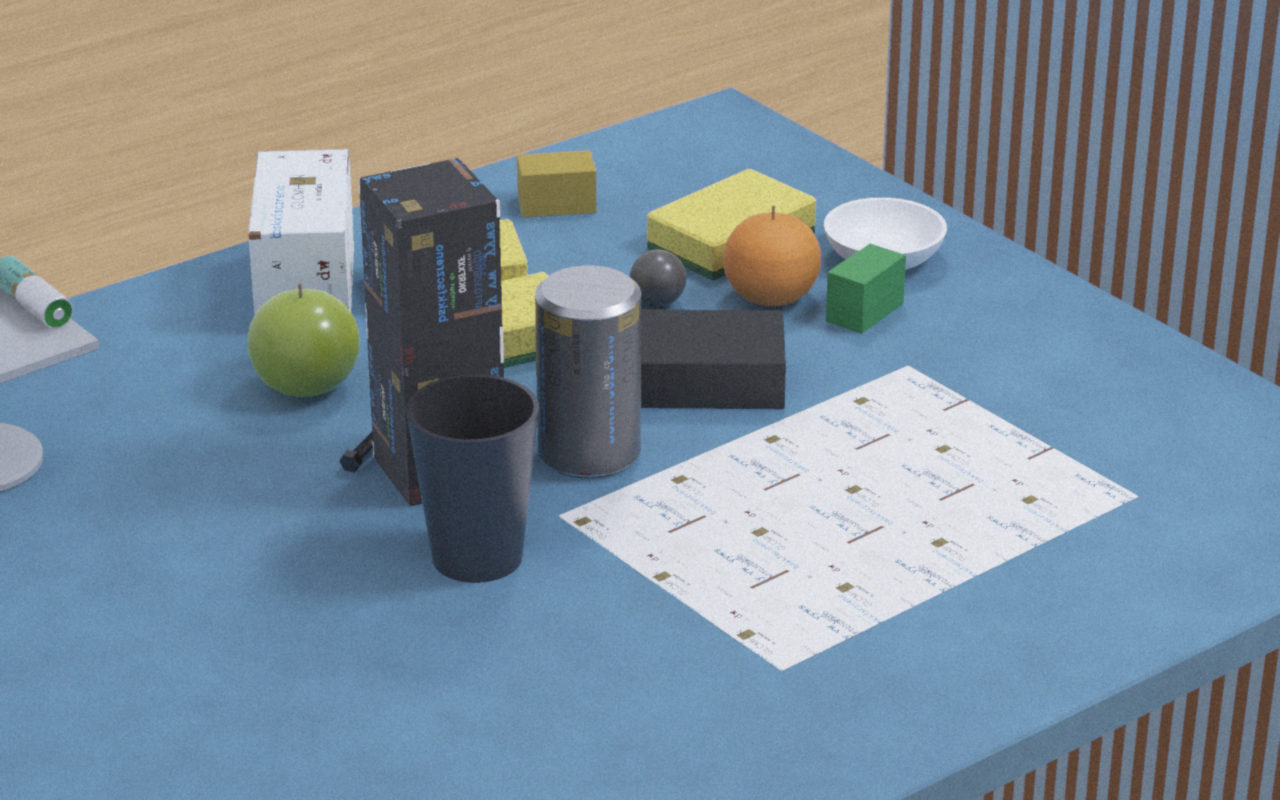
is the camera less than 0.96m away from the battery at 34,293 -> no
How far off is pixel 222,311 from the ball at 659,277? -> roughly 0.31m
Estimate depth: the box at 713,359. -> roughly 1.96m
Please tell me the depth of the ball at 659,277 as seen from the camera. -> roughly 2.07m
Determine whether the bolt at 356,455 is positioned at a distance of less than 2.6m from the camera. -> yes
